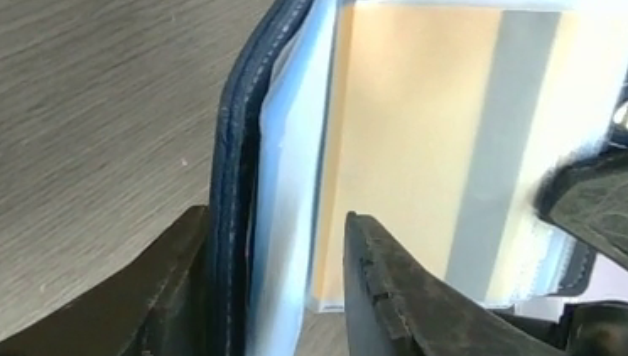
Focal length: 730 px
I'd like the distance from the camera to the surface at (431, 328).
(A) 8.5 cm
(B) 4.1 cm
(A)
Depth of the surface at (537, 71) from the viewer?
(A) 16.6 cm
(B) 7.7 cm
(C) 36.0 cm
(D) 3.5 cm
(A)
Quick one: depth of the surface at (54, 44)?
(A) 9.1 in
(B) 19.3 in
(A)
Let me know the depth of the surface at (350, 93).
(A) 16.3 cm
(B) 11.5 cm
(A)
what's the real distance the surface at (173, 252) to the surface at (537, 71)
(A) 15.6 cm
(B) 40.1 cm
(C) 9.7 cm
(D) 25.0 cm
(C)
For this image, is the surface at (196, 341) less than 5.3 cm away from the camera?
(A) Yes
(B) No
(B)
